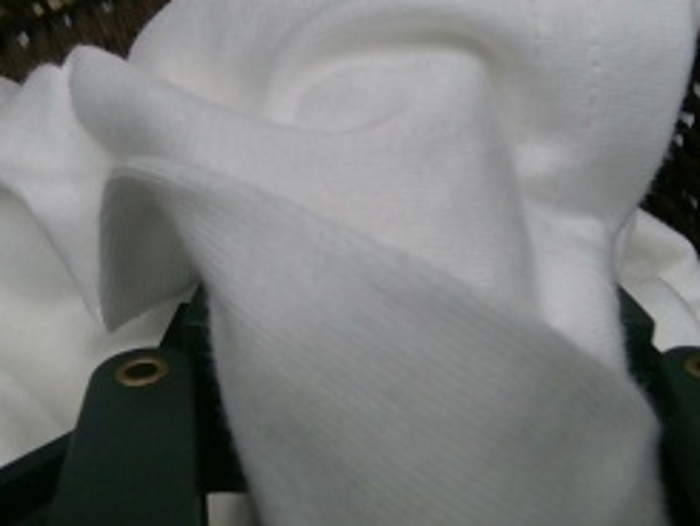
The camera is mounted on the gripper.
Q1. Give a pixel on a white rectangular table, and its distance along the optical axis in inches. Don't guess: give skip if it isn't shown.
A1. skip

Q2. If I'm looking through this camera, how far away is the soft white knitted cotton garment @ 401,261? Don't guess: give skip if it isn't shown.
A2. Its depth is about 2.6 in.

